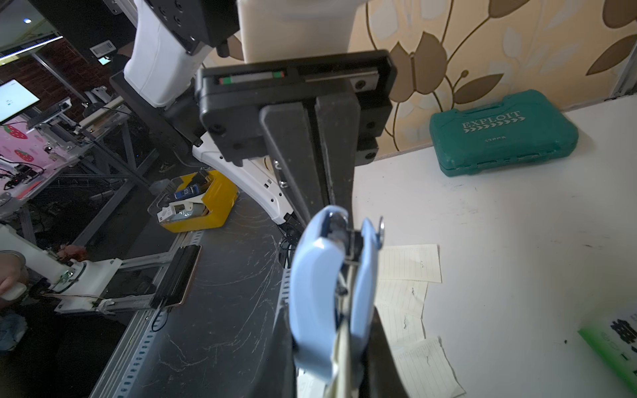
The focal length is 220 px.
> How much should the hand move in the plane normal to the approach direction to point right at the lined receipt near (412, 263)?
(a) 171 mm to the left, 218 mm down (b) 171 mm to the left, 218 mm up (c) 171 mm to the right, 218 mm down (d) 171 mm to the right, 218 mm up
(c) 171 mm to the right, 218 mm down
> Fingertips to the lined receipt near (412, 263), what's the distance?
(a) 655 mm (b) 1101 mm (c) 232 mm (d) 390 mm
(d) 390 mm
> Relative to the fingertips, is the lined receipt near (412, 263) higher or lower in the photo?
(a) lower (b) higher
(b) higher
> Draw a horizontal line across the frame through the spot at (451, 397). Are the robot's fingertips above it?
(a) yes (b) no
(a) yes
